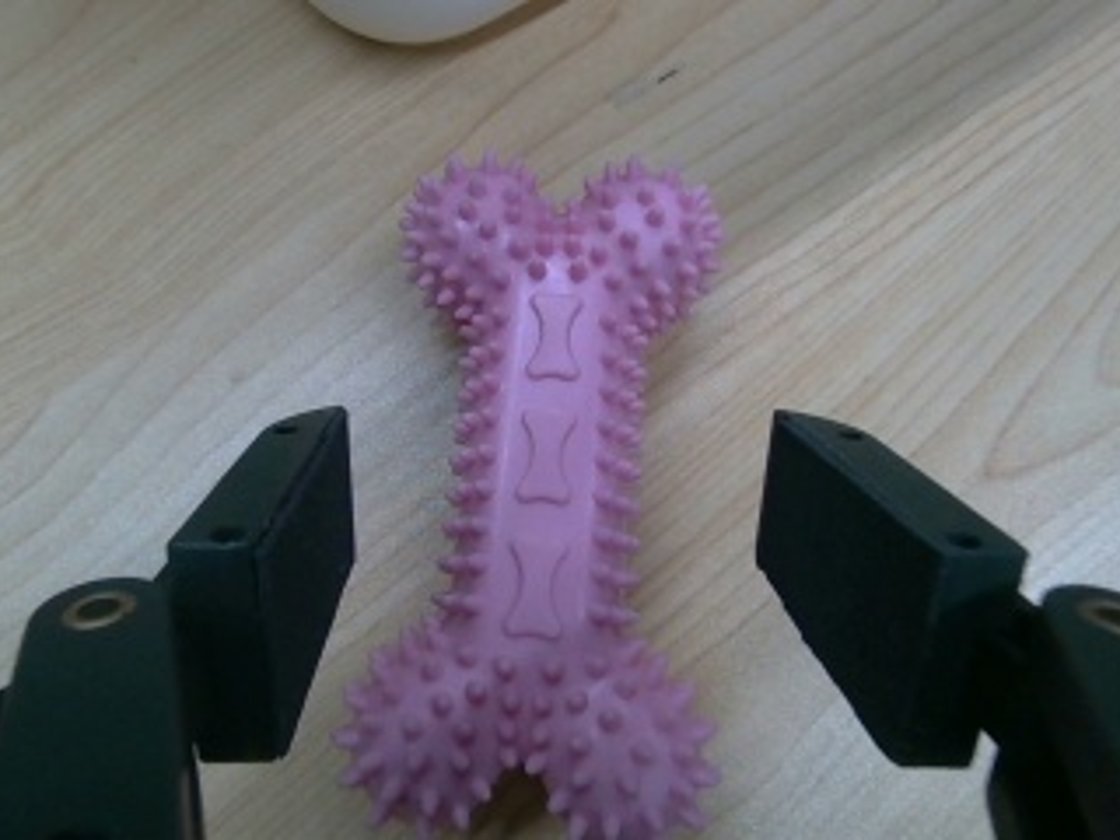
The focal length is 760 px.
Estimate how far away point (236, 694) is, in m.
0.073
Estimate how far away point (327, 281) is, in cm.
16.2
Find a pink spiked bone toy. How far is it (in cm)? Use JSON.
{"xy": [519, 680], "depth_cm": 11.0}
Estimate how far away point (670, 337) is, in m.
0.155
